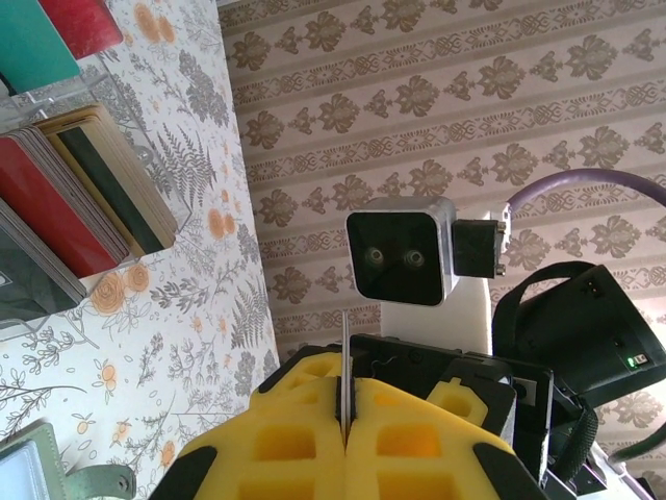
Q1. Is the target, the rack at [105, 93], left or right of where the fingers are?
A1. Left, judging by the image.

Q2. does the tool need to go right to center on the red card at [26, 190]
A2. No.

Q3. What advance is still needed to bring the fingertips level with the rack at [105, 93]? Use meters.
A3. 0.316 m more.

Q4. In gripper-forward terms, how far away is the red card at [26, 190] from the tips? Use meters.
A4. Looks like 0.122 m.

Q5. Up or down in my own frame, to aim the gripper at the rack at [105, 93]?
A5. Go up.

